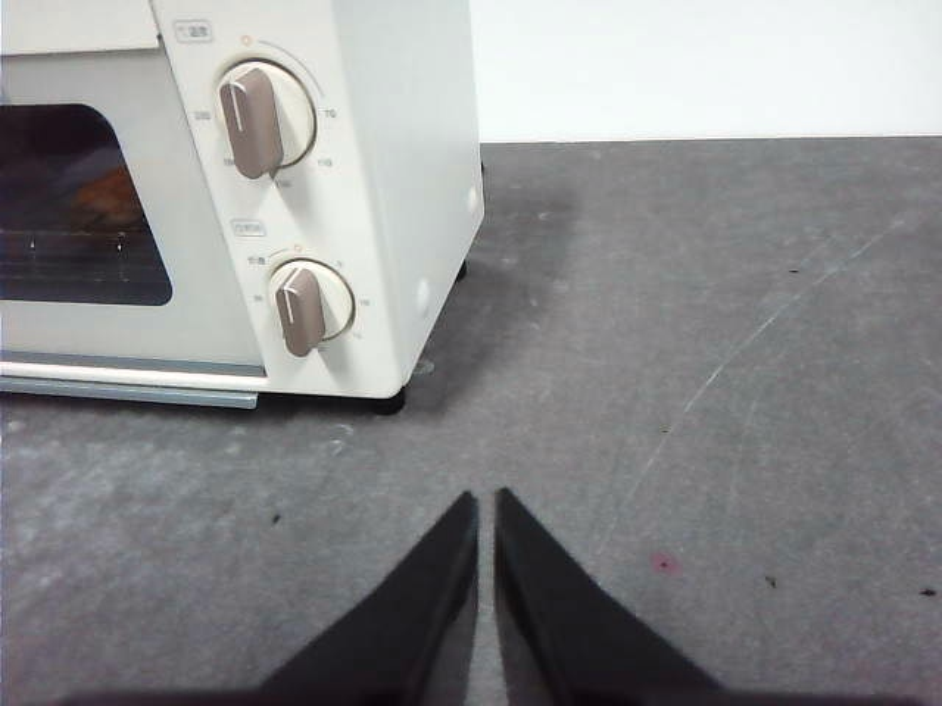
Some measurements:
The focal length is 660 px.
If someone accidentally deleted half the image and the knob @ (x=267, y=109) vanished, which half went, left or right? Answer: left
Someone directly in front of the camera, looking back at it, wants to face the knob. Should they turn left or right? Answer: right
